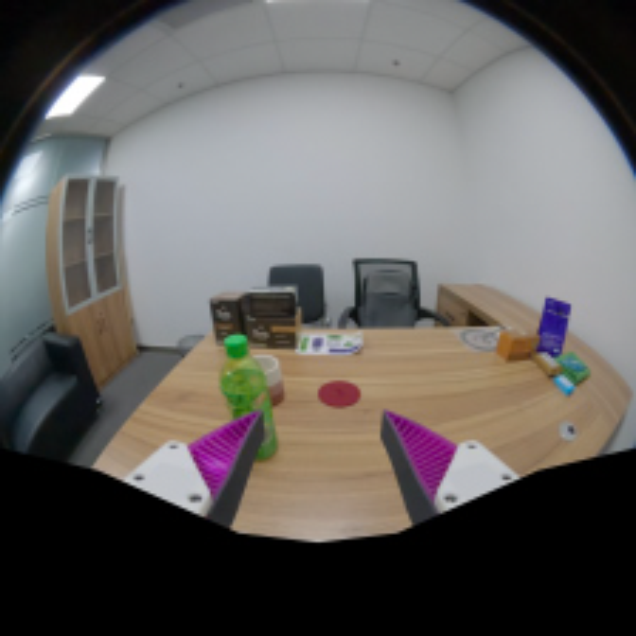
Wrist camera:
* **farthest of the surface at <447, 242> and the surface at <143, 444>:** The surface at <447, 242>
* **the surface at <222, 432> or the surface at <259, 200> nearer camera:** The surface at <222, 432>
* **the surface at <362, 205> camera range:** 1.72 meters
